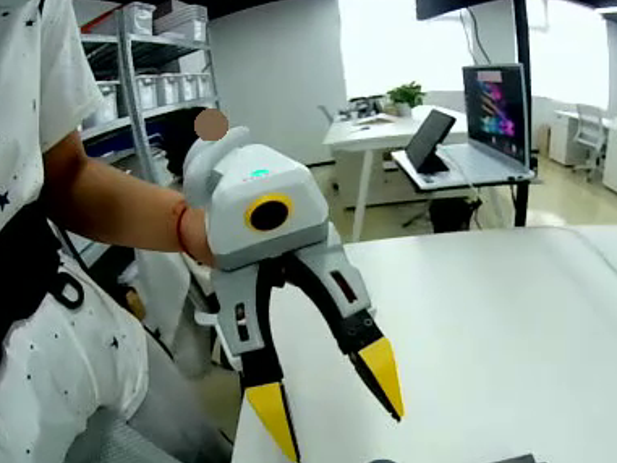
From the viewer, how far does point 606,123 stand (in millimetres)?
2629

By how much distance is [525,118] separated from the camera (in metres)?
0.575

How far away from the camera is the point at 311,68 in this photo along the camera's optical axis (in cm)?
392.6

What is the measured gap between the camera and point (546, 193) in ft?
8.808

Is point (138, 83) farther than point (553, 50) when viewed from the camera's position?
No

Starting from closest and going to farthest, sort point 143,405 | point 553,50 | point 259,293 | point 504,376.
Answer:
point 259,293 < point 143,405 < point 504,376 < point 553,50

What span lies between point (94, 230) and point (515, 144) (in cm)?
75.5

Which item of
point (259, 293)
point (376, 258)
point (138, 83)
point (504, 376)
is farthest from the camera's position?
point (138, 83)

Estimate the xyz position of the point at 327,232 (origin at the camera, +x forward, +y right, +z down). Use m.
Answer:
(0.235, 0.013, 0.001)

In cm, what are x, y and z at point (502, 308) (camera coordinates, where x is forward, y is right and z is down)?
(42.1, 27.3, 10.1)

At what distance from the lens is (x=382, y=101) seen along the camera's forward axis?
305.0 cm

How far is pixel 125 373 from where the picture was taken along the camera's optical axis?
0.260m

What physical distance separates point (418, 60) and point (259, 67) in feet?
6.257

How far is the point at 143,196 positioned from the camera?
30.8cm

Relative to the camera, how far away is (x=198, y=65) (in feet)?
9.147

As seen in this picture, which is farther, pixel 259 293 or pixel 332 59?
pixel 332 59

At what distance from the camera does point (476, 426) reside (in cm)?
27.0

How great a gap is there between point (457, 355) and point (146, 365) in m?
0.350

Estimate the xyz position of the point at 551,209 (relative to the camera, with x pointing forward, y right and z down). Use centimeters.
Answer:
(235.8, 197.5, -28.8)

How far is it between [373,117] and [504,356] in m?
2.714

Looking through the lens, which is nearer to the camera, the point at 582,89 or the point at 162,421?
the point at 162,421

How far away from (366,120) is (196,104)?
1335 millimetres

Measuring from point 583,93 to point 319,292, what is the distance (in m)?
5.148
